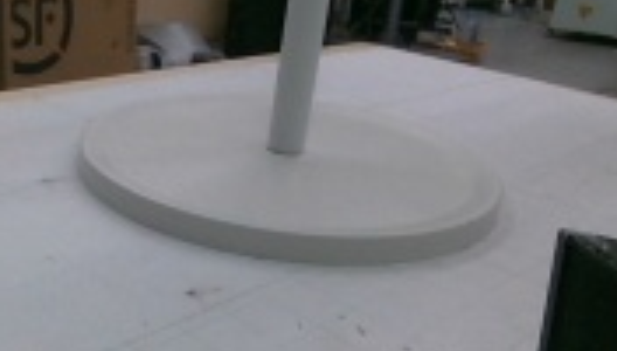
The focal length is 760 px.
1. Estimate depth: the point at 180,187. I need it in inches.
Estimated at 13.0 inches.
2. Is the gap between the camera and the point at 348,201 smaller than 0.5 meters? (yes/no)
yes
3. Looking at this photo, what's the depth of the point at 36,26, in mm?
1842 millimeters, roughly.
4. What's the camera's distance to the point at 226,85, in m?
Roughly 0.556 meters from the viewpoint.
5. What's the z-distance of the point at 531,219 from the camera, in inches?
Somewhere near 15.1 inches.
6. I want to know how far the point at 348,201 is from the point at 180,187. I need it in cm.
Roughly 7.4 centimeters in a straight line.
